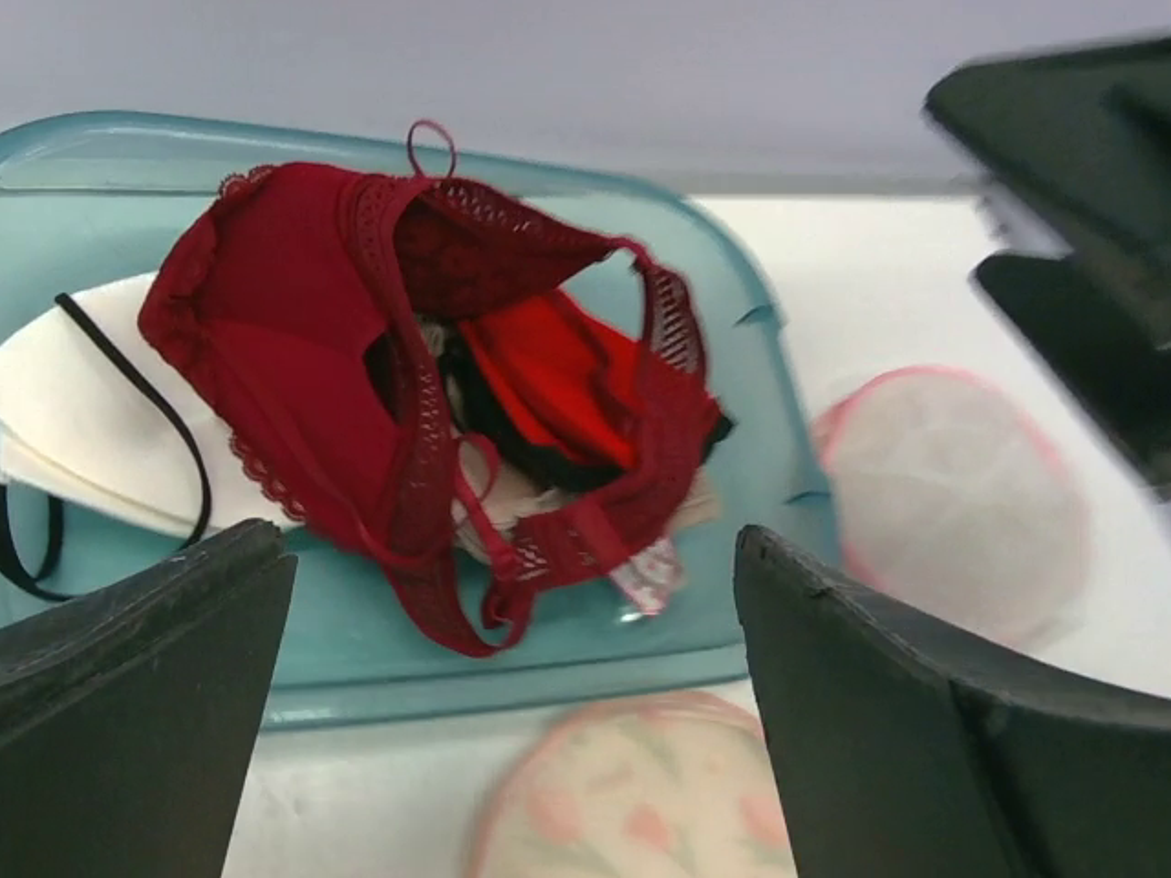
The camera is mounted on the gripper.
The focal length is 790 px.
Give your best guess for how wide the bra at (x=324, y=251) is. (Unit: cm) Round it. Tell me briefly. Something like 20 cm.
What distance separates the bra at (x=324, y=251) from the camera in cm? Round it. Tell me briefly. Close to 26 cm.
